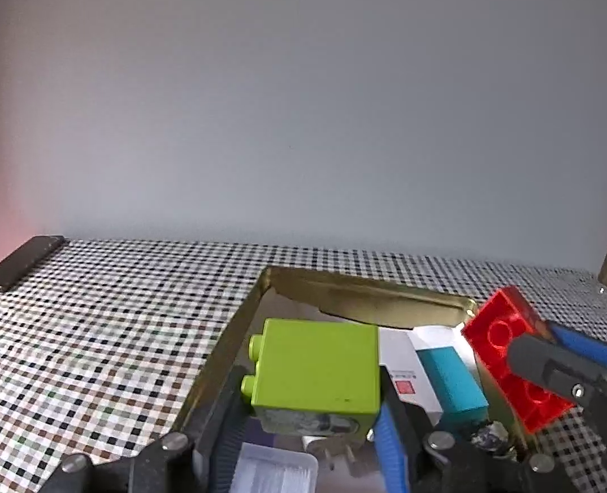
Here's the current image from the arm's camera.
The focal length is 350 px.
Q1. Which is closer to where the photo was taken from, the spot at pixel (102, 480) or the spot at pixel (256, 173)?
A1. spot at pixel (102, 480)

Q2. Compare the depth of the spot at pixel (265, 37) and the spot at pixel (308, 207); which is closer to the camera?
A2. spot at pixel (265, 37)

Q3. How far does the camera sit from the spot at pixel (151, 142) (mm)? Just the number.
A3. 447

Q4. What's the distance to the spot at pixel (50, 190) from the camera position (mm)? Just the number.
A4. 461

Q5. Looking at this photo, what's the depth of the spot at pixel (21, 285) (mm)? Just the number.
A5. 329

